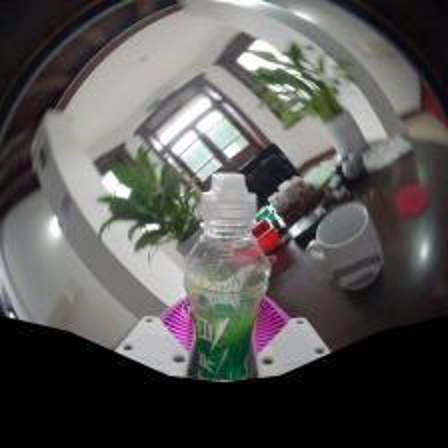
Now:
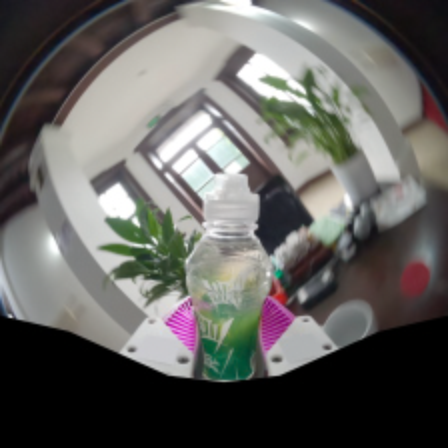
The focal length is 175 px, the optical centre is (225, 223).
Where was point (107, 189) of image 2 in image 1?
[107, 170]
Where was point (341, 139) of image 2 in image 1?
[327, 101]
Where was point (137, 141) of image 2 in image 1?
[137, 124]
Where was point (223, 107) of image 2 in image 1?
[222, 90]
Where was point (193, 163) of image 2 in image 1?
[192, 144]
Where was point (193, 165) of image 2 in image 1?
[191, 146]
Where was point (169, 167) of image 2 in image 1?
[168, 148]
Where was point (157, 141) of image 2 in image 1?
[156, 123]
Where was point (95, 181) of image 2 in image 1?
[97, 162]
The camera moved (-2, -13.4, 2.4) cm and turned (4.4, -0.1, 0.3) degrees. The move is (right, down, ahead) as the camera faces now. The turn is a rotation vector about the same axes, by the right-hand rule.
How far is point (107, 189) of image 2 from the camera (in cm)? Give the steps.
In image 1: (107, 170)
Lens distortion: too large to triangulate
Estimated depth: about 311.9 cm
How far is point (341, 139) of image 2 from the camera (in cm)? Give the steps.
In image 1: (327, 101)
Lens distortion: too large to triangulate
Estimated depth: about 43.2 cm
